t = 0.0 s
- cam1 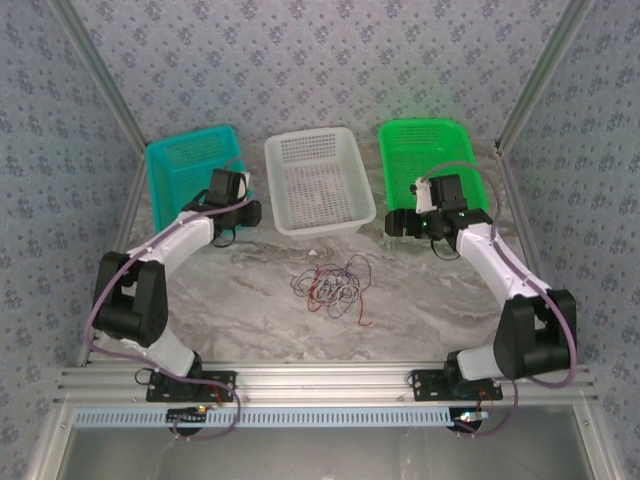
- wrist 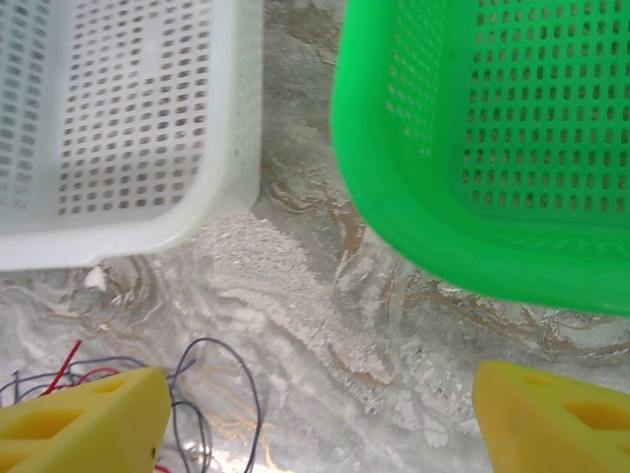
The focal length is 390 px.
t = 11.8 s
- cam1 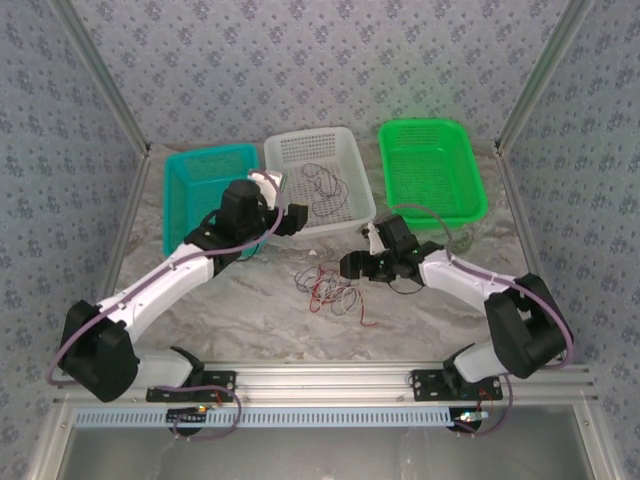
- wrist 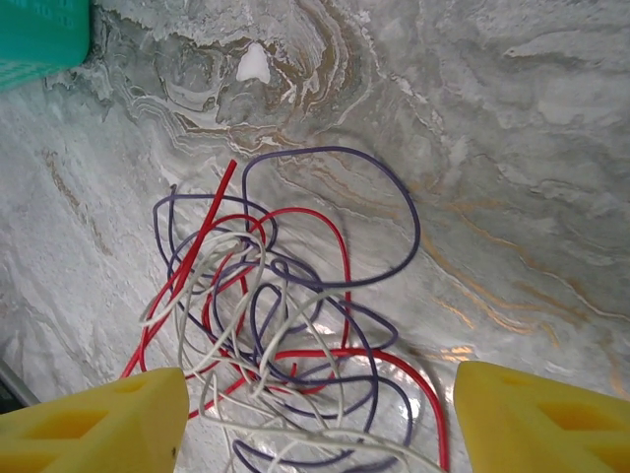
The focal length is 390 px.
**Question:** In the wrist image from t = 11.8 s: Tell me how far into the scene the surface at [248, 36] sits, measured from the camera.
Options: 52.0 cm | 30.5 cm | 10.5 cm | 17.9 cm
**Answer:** 17.9 cm

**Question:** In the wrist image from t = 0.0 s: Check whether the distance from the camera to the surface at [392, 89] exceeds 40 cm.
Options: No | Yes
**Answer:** No

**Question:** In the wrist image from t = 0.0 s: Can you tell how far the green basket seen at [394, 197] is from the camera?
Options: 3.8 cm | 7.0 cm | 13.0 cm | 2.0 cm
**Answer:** 13.0 cm

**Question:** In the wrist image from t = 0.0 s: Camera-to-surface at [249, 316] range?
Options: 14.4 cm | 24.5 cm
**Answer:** 24.5 cm

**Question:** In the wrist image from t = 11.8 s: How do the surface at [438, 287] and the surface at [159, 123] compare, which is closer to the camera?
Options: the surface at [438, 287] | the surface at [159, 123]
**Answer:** the surface at [438, 287]

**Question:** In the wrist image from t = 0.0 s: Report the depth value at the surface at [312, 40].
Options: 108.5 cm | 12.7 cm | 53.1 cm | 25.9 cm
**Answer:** 25.9 cm

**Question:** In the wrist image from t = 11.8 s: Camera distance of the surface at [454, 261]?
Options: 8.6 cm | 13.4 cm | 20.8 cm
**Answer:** 13.4 cm

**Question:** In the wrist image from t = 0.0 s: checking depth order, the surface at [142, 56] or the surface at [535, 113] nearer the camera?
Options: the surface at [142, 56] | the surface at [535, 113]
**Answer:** the surface at [535, 113]

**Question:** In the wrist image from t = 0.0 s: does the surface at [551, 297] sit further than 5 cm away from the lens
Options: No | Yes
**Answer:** Yes

